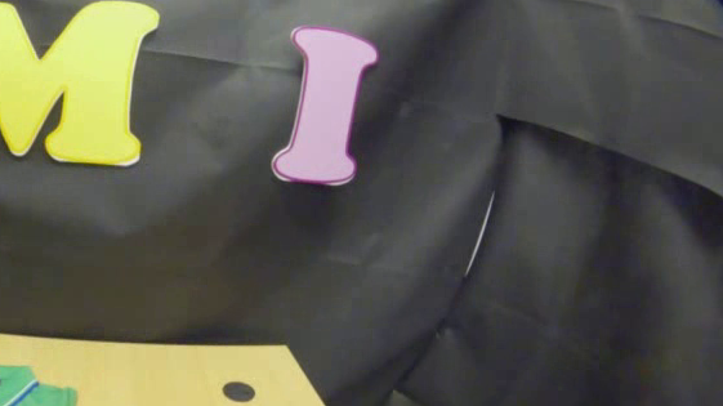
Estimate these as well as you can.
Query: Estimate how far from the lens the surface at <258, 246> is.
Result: The surface at <258, 246> sits about 72.6 cm away.
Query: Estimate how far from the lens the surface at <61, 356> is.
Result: The surface at <61, 356> sits about 50.7 cm away.
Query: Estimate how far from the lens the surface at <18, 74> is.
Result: The surface at <18, 74> sits about 46.5 cm away.
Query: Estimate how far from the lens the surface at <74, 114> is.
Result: The surface at <74, 114> sits about 52.6 cm away.
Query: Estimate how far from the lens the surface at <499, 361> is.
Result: The surface at <499, 361> sits about 83.7 cm away.
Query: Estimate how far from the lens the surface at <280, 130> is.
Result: The surface at <280, 130> sits about 70.8 cm away.
